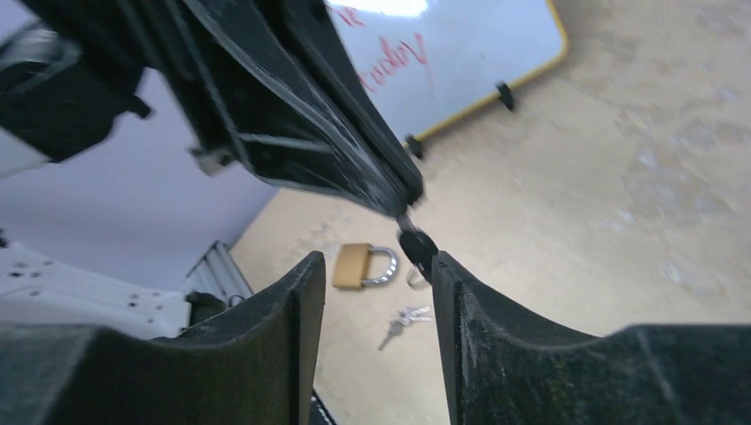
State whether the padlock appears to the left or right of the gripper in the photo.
left

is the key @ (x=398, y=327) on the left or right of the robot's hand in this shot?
right

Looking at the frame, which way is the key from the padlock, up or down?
down

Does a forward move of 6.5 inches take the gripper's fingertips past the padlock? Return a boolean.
False

